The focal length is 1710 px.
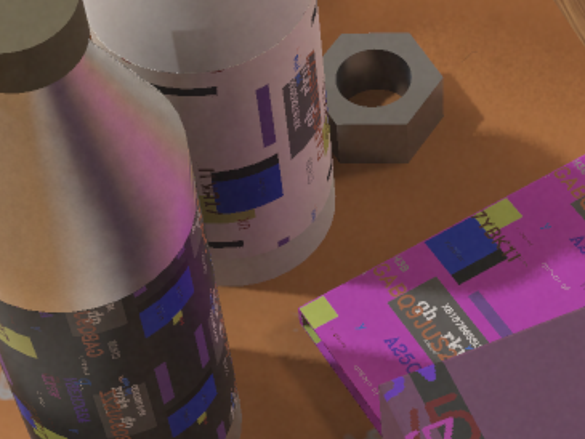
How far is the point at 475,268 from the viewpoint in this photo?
0.523 m

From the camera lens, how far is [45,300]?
1.308 feet

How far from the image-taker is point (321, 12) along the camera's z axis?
1.973 feet

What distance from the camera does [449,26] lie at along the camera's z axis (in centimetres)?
59.3

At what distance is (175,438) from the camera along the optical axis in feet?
1.519

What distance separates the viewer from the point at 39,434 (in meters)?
0.468

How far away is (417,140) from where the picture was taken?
1.828 feet
